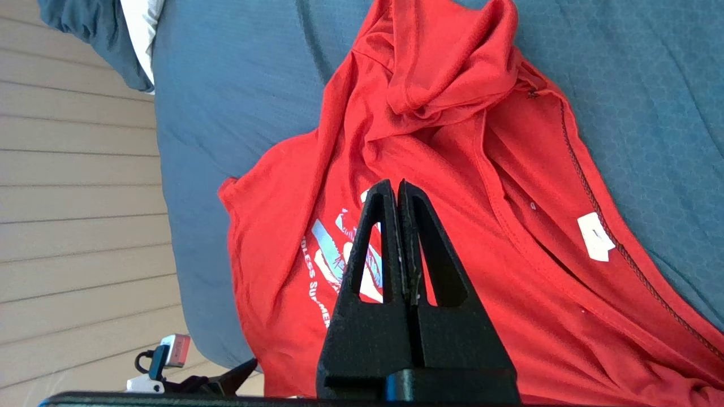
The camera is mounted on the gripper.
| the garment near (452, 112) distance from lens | 0.287 metres. |
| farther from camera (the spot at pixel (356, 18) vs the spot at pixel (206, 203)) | The spot at pixel (206, 203). |
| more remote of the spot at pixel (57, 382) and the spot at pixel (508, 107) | The spot at pixel (57, 382). |
